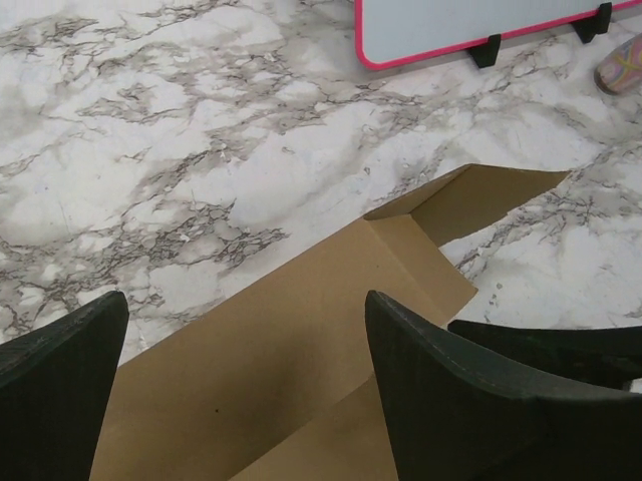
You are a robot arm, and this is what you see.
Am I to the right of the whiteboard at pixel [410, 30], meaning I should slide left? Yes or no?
no

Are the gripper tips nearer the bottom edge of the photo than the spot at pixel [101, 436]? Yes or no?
no

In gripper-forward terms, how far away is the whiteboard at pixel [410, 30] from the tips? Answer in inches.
about 13.5 in

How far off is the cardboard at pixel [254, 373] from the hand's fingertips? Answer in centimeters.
about 4.5 cm

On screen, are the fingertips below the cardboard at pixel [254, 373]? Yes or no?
no

